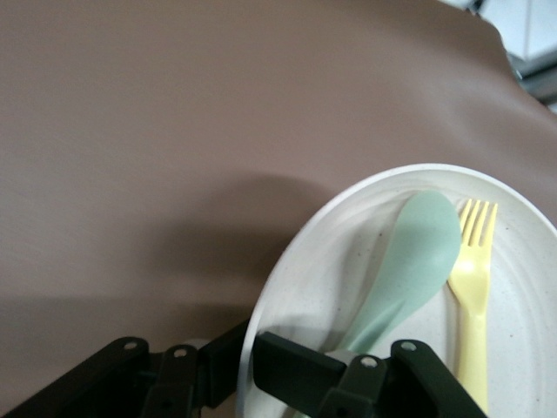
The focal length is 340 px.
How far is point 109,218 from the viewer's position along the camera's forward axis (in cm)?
19.0

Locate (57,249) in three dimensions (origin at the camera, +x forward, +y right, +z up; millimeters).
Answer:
(180, -121, -20)

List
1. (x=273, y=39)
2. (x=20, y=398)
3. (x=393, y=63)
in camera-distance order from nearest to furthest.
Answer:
(x=20, y=398) → (x=273, y=39) → (x=393, y=63)

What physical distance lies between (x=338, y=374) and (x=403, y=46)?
0.859ft

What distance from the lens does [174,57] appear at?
0.208 meters

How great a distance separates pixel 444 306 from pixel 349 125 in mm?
143

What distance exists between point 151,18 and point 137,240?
135mm

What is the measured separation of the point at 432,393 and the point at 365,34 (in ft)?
0.842

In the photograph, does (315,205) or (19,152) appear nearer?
(19,152)

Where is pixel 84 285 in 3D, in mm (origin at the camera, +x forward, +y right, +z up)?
(184, -108, -40)

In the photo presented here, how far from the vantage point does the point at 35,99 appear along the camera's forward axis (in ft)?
0.592

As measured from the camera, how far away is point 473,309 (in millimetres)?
166

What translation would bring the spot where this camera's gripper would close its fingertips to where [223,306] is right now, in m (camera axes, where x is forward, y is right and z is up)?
(0.046, -0.026, 0.003)

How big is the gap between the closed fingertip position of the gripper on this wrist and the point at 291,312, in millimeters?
30

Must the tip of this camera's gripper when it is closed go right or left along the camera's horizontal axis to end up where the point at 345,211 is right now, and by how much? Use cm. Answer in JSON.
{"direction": "right", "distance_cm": 3.9}

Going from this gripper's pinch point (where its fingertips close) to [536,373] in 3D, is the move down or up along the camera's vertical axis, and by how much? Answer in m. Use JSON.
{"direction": "down", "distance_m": 0.019}

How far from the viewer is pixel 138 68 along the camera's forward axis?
200mm

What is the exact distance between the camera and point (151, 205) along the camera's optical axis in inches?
7.83

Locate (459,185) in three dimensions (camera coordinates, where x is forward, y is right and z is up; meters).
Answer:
(0.160, 0.085, 0.013)

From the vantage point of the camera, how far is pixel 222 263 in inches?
8.33

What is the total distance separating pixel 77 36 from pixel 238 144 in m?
0.108

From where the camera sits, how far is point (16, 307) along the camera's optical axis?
0.172 m

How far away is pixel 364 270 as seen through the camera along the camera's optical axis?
0.163 metres

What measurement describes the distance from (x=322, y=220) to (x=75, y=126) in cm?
14.9

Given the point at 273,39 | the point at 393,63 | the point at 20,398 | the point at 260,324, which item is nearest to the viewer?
the point at 260,324

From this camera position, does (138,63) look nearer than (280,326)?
No

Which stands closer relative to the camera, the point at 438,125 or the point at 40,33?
the point at 40,33
